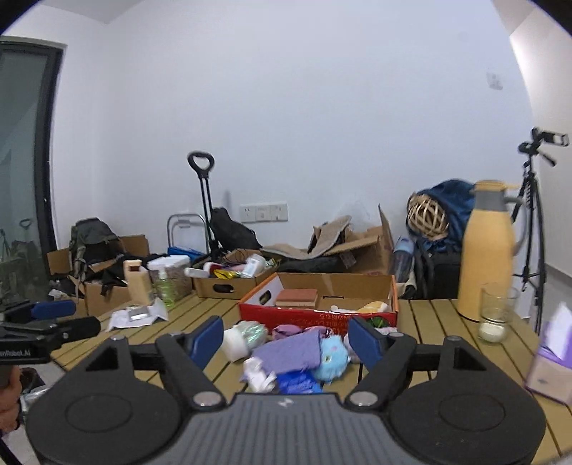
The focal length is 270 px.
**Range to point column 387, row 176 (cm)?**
Approx. 112.8 cm

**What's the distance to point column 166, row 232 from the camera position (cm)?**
Approx. 154.1 cm

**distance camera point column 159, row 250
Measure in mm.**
Approx. 1590 mm

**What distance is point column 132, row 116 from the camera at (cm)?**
Approx. 142.1 cm

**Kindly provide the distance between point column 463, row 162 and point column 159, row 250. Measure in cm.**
Approx. 180.7 cm

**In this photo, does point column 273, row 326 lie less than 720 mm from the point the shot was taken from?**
Yes

